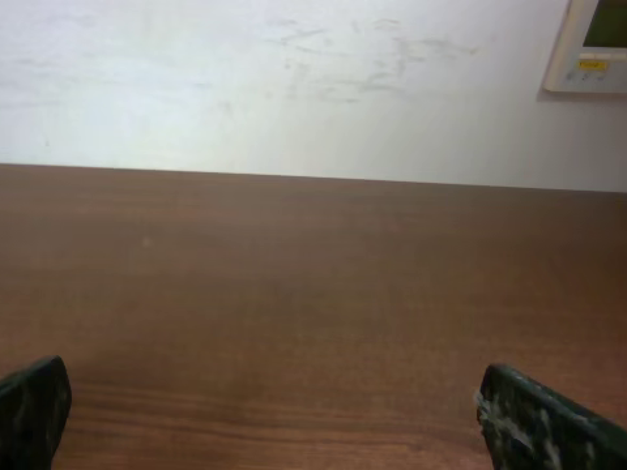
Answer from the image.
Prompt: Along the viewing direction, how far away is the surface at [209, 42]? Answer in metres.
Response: The surface at [209, 42] sits about 0.527 m away.

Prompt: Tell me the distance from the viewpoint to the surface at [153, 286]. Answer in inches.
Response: 15.0 in.

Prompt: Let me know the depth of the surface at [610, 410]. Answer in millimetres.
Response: About 311 mm from the camera.

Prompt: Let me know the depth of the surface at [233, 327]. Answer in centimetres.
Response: The camera is 34.7 cm from the surface at [233, 327].

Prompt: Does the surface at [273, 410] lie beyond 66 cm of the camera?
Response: No.

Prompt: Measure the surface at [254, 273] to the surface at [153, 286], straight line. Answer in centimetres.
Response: 9.5 cm

